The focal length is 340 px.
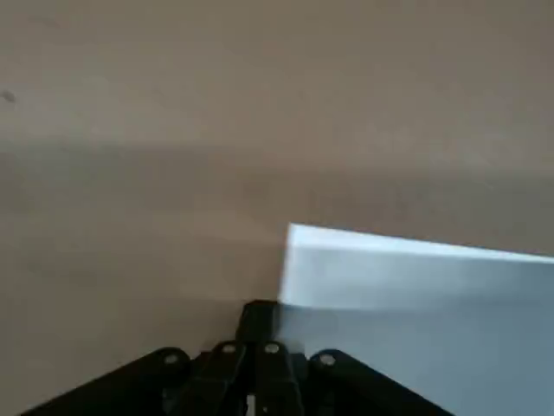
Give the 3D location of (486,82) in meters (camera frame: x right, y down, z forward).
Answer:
(0.091, -0.057, 0.146)

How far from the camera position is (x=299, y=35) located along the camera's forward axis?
0.472 ft

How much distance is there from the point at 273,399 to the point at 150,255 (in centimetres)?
10.3

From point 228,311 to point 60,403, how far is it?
0.08 meters

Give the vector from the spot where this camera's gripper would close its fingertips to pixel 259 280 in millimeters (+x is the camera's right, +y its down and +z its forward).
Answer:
(-1, -19, 4)

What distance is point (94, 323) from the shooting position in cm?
16.3

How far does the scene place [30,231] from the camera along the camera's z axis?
0.16 m

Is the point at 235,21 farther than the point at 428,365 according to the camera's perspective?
No

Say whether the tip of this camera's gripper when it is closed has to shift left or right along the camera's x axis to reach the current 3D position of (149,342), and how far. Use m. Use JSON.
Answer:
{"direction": "left", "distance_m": 0.055}

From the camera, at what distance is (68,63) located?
14.6 centimetres

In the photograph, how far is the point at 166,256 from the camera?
158 mm

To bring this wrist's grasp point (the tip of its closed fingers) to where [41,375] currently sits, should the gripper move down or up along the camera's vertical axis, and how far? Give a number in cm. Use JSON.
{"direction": "down", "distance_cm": 3.1}

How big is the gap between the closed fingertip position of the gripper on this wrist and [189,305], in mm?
36

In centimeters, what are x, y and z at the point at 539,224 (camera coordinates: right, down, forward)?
(12.2, 0.6, 15.5)

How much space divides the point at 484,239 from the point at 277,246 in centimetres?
9.7

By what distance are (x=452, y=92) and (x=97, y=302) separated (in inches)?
7.54

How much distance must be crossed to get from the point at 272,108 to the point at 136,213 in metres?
0.08

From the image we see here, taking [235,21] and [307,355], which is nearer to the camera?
[235,21]

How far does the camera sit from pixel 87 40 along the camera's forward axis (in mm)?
144

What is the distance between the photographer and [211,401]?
78 mm

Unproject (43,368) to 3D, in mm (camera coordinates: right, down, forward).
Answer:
(-118, 78, 167)

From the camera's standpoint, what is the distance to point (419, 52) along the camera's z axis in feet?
0.47

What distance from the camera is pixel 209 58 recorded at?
0.14m

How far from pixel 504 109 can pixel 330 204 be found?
3.46 inches
